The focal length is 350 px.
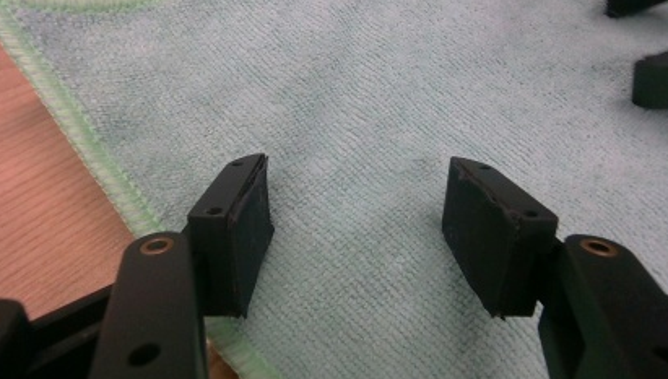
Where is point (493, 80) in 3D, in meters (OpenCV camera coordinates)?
(0.061, -0.042, 0.134)

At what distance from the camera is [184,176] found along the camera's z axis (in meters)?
0.096

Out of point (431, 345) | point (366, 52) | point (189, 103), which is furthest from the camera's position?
point (366, 52)

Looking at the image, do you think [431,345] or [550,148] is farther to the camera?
[550,148]

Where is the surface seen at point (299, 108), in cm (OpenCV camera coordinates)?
(-1.1, -2.6, 11.1)

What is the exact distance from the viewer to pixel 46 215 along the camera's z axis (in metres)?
0.103

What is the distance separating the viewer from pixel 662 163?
0.420 feet

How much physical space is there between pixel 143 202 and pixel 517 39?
15.5 centimetres

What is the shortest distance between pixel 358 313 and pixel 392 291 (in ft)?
0.047

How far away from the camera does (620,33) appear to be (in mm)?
158

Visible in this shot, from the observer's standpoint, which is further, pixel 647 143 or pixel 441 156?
pixel 647 143

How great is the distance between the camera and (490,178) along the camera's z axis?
3.24 inches

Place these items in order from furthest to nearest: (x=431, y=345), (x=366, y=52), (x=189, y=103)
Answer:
1. (x=366, y=52)
2. (x=189, y=103)
3. (x=431, y=345)

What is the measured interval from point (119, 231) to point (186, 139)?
34 millimetres

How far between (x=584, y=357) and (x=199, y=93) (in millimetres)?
111

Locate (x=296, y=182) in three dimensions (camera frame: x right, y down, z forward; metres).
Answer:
(-0.011, -0.002, 0.103)

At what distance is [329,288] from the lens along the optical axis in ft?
0.288

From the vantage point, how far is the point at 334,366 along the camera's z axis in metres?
0.081

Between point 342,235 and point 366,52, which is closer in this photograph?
point 342,235

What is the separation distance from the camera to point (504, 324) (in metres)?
0.087

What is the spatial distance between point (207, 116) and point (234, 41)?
0.122 ft

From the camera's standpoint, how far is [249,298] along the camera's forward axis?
77 mm

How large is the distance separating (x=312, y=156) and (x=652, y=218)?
10.4 centimetres
